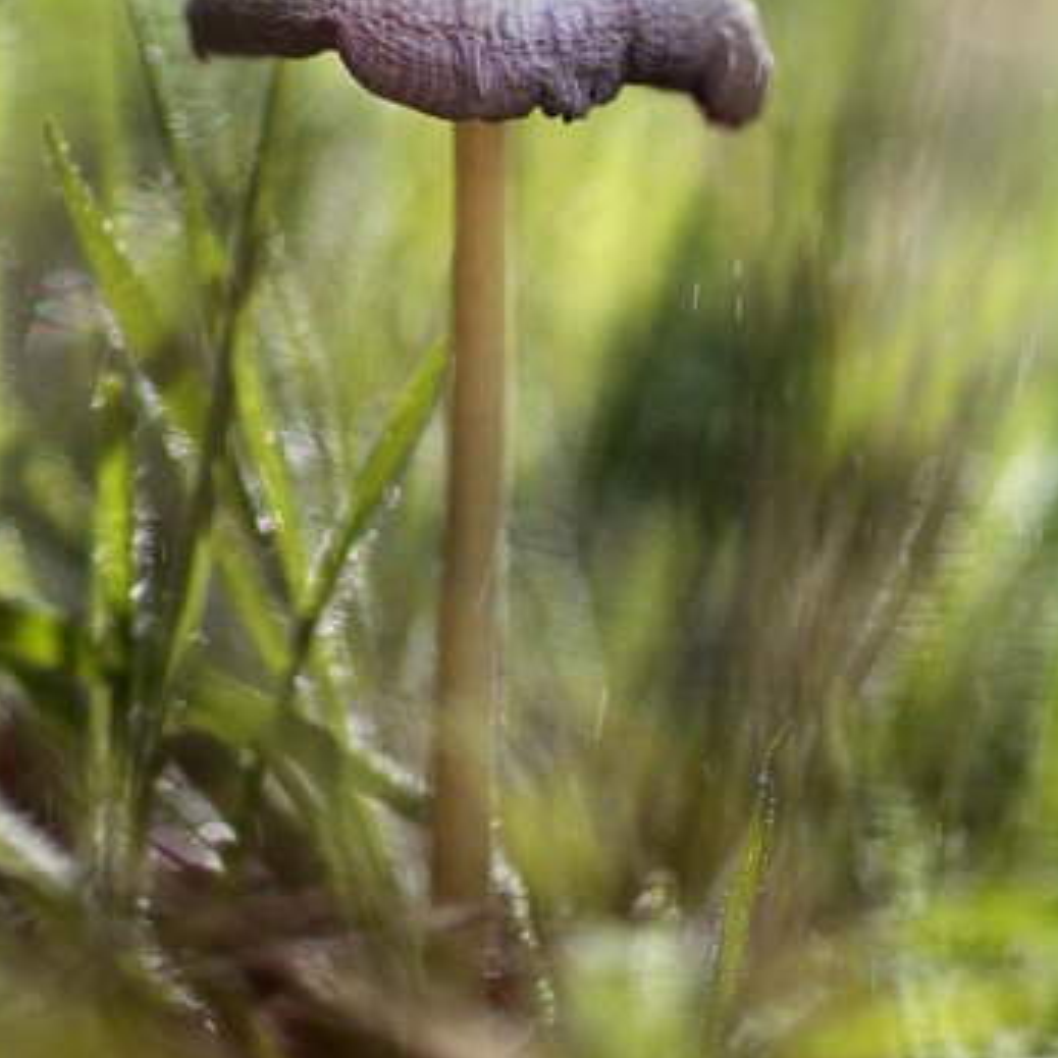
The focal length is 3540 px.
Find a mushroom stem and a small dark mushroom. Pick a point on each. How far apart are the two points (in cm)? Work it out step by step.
Mushroom stem: pixel (475, 545), depth ~ 18.7 cm
Small dark mushroom: pixel (481, 29), depth ~ 17.5 cm
Gap in the image plane ~ 2.6 cm
Depth gap = 18.7 - 17.5 = 1.2 cm
Distance = sqrt(gap in the image plane**2 + depth gap**2) = sqrt(2.6**2 + 1.2**2) = 2.9 cm
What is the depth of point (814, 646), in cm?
16.3
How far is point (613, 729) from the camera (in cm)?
17.7
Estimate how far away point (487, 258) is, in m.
0.19
